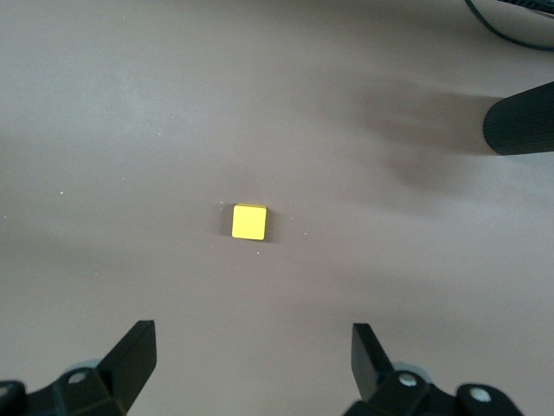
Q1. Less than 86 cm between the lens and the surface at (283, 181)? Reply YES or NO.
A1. YES

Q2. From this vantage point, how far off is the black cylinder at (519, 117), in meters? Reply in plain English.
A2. Measured from the camera, the black cylinder at (519, 117) is 0.46 m away.

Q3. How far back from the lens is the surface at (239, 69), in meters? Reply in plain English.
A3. In camera coordinates, the surface at (239, 69) has a depth of 0.54 m.

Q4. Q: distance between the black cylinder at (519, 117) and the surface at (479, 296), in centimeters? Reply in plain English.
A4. The surface at (479, 296) lies at a distance from the black cylinder at (519, 117) of about 31 cm.

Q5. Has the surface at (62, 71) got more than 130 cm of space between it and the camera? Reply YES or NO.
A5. NO

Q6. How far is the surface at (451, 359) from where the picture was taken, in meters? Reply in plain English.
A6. In this image, the depth of the surface at (451, 359) is roughly 0.60 m.

